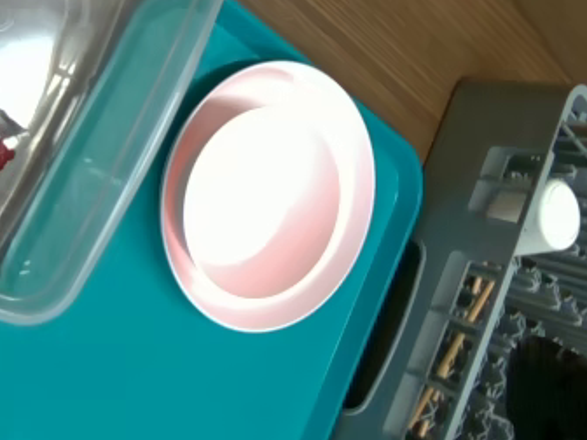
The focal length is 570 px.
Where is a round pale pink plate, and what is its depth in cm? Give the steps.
Position in the image: (285, 86)
Edge pixels: (268, 63), (268, 330)
Size in pixels = 330 - 63 = 267 px
Physical size ≈ 18.3 cm
Depth = focal length * physical size / size in pixels = 570 * 18.3 / 267 = 39.1 cm
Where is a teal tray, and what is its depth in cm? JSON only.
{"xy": [119, 388], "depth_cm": 35.7}
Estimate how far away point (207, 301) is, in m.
0.371
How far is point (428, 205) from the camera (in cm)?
49.2
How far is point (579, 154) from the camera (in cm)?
55.4
